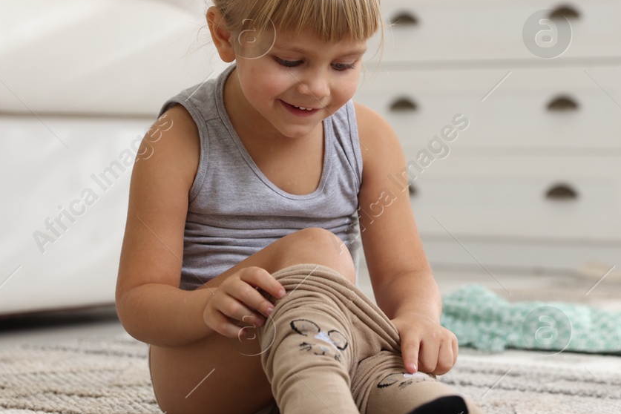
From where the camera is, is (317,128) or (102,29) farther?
(102,29)

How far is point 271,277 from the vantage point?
777 mm

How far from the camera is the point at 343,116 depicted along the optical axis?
0.97 m

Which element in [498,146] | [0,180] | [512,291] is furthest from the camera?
[498,146]

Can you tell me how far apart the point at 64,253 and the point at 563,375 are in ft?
2.30

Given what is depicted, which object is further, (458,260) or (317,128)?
(458,260)

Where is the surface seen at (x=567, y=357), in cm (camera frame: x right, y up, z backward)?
(30, -18, -130)

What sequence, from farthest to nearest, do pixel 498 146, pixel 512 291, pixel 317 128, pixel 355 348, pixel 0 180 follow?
1. pixel 498 146
2. pixel 512 291
3. pixel 0 180
4. pixel 317 128
5. pixel 355 348

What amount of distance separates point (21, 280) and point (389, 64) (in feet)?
4.03

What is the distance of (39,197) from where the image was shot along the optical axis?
1498 millimetres

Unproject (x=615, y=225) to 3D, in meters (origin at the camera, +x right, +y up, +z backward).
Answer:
(0.63, -0.04, -2.28)

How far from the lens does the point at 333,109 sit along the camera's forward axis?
33.9 inches

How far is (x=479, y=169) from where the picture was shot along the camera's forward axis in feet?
7.96

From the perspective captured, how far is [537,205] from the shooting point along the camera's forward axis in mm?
2368

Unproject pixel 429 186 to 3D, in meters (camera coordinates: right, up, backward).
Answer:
(0.27, 0.05, -2.50)

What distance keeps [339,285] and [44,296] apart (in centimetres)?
81

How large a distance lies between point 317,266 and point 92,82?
2.68 feet

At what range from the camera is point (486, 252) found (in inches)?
96.2

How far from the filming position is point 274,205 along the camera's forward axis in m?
0.94

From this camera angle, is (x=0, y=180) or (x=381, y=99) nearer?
(x=0, y=180)

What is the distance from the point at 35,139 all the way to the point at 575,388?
0.79 metres

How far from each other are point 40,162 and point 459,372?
25.1 inches

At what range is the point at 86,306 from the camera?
61.9 inches
